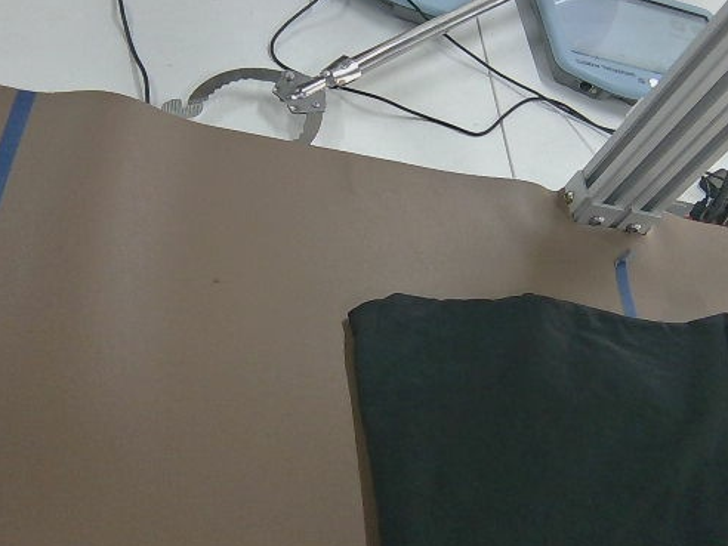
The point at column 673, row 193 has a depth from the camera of 47.3cm.
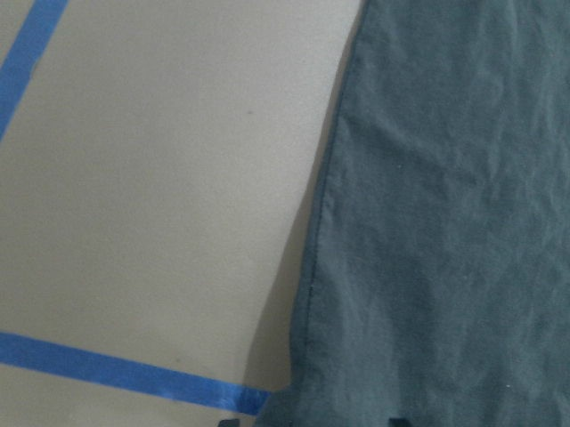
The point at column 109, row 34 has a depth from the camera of 16.3cm.
